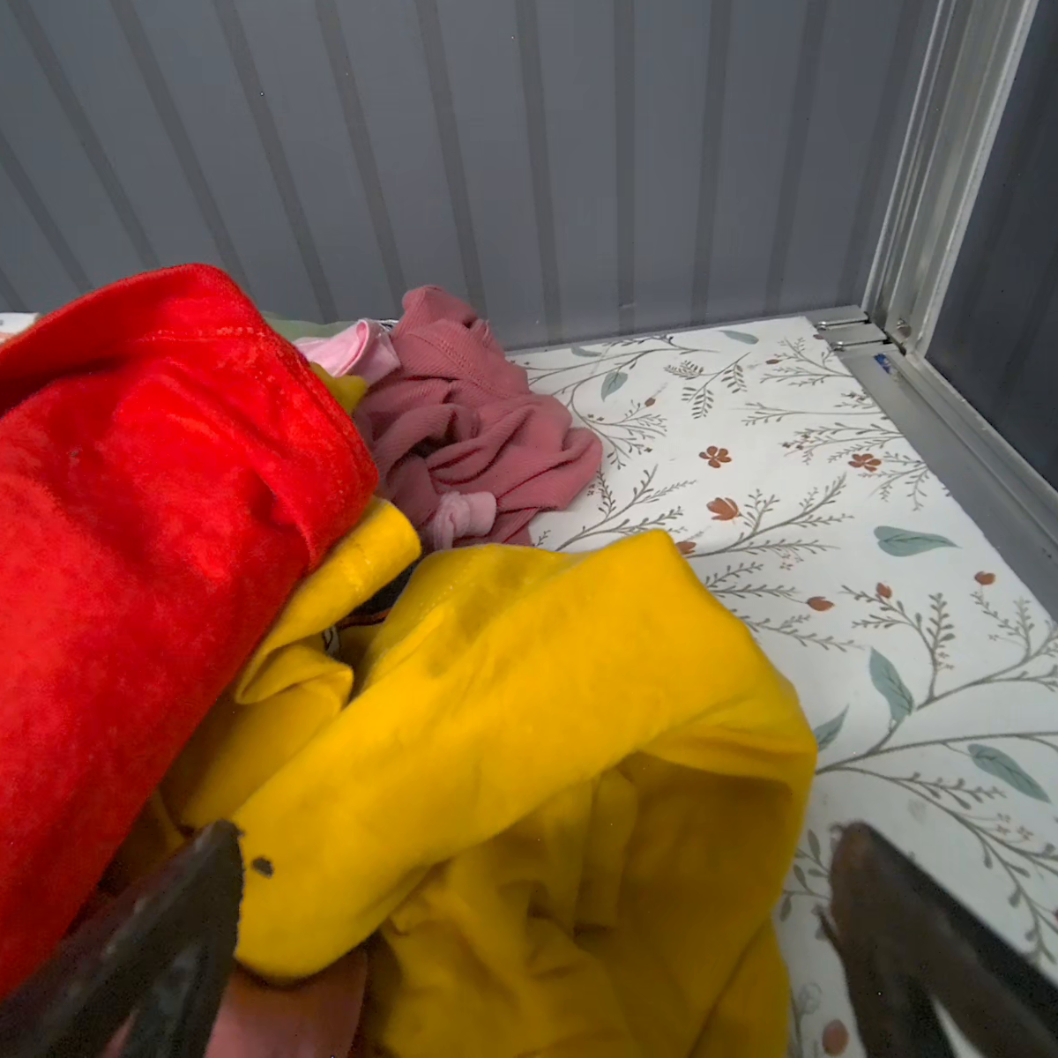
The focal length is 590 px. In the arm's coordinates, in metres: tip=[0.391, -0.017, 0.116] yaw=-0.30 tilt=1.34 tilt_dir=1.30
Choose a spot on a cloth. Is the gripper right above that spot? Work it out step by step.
Cloth: pixel (542, 806)
Where the gripper would land: (560, 995)
Offset right in the image ≈ -0.001 m
Offset up in the image ≈ 0.027 m
Image right, in the arm's axes = (cos(yaw), sin(yaw)) = (cos(-0.30), sin(-0.30)) = (0.955, -0.296)
Image up, in the arm's axes = (-sin(yaw), cos(yaw)) = (0.296, 0.955)
Move = offset right · image right + offset up · image up = -0.001 · (0.955, -0.296) + 0.027 · (0.296, 0.955) = (0.007, 0.026) m
Target = tip + move = (0.391, -0.017) + (0.007, 0.026) = (0.398, 0.009) m
Distance to move = √(0.007² + 0.026²) = 0.027 m
Lined up (within 0.02 m)? 0.027 ≥ 0.02, so no
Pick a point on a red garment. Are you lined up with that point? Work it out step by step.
Red garment: pixel (42, 523)
Where the gripper would land: (560, 995)
Offset right in the image ≈ -0.100 m
Offset up in the image ≈ 0.055 m
Image right, in the arm's axes = (cos(yaw), sin(yaw)) = (cos(-0.30), sin(-0.30)) = (0.955, -0.296)
Image up, in the arm's axes = (-sin(yaw), cos(yaw)) = (0.296, 0.955)
Move = offset right · image right + offset up · image up = -0.100 · (0.955, -0.296) + 0.055 · (0.296, 0.955) = (-0.079, 0.082) m
Target = tip + move = (0.391, -0.017) + (-0.079, 0.082) = (0.312, 0.065) m
Distance to move = √((-0.079)² + 0.082²) = 0.114 m
Lined up (within 0.02 m)? 0.114 ≥ 0.02, so no
